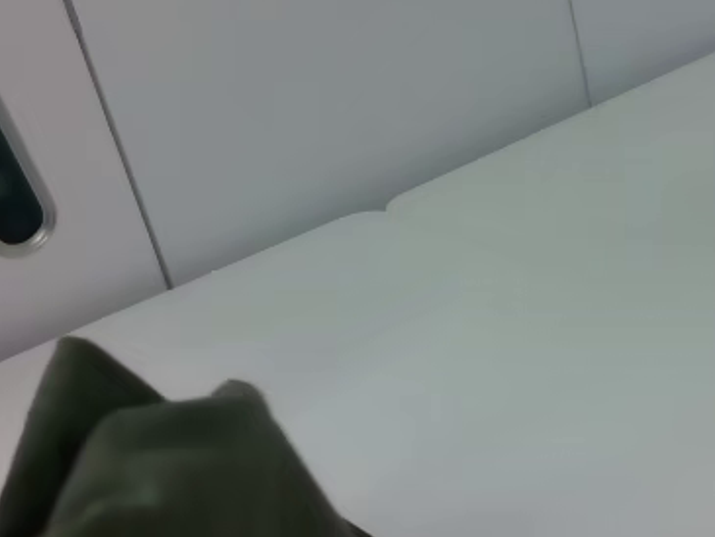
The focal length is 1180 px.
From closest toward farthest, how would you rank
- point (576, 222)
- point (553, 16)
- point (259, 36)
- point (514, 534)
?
1. point (514, 534)
2. point (576, 222)
3. point (259, 36)
4. point (553, 16)

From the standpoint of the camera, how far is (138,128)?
822mm

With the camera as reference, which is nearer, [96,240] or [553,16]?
[96,240]

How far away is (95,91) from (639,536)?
0.51 metres

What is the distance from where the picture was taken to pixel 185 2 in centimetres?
81.6

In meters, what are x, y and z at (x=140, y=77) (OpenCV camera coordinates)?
(-0.145, -0.128, 0.814)

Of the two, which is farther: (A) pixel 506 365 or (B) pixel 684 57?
(B) pixel 684 57

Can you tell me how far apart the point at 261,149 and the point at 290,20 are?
0.10 metres

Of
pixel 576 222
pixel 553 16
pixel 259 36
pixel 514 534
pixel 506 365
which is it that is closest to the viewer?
pixel 514 534

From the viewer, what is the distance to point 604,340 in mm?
586

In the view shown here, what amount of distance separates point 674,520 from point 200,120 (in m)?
0.50

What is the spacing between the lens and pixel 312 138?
2.886 feet

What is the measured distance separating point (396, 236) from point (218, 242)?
0.446 ft

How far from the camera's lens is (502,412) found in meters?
0.55

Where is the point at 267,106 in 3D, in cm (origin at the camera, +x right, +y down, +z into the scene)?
(-6.4, -11.6, 85.8)

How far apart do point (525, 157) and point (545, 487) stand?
0.45m

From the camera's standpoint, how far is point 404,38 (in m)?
0.90

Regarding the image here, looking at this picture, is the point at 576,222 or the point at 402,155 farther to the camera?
the point at 402,155

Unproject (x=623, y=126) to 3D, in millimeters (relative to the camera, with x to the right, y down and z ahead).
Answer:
(206, -110, 904)

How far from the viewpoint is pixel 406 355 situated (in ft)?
2.08

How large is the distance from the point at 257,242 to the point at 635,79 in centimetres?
36.7

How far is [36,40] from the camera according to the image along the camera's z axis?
781mm

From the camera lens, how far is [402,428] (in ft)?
1.85
